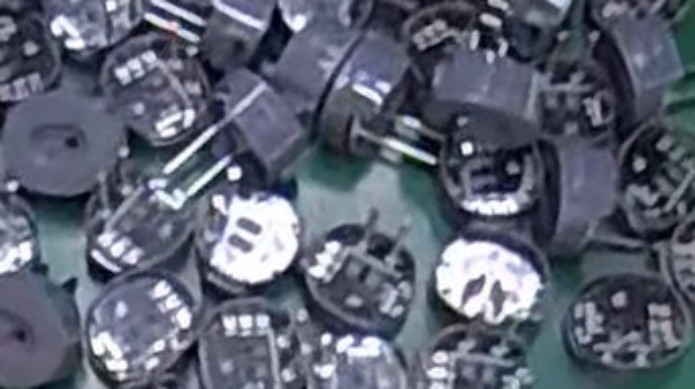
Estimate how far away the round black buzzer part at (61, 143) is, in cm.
37.4
